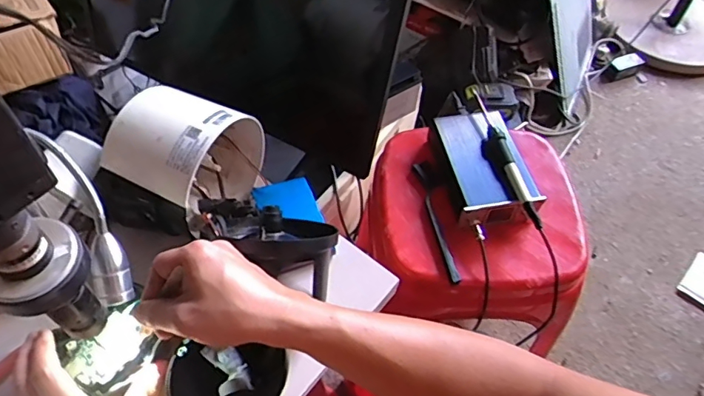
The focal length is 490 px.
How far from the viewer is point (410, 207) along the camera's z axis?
627mm

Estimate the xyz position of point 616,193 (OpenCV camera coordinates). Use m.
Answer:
(0.618, -0.010, 1.150)

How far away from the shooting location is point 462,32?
3.719ft

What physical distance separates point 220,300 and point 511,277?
354 millimetres

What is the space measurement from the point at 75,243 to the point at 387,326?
22.6cm

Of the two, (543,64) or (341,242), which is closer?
(341,242)

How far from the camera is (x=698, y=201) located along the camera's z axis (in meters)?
1.133

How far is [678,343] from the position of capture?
0.962m

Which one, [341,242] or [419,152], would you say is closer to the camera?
[341,242]

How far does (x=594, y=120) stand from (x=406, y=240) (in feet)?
3.083

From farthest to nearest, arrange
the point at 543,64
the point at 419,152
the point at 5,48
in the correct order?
the point at 543,64 → the point at 5,48 → the point at 419,152

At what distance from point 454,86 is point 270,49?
19.21 inches

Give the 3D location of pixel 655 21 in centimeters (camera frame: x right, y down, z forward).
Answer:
(87.7, -50.9, 142.2)

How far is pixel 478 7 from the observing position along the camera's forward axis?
1142 millimetres

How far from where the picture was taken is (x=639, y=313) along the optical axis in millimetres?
997

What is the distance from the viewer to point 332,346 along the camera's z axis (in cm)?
37.0

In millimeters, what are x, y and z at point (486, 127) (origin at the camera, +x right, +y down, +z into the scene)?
(175, -91, 641)

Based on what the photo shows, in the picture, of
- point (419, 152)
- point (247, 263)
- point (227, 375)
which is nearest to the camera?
point (247, 263)

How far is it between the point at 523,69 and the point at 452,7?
22.0 cm

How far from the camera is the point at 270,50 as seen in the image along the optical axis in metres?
1.281

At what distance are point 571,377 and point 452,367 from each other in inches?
3.55

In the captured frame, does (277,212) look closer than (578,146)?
Yes

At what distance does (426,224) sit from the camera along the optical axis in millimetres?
613
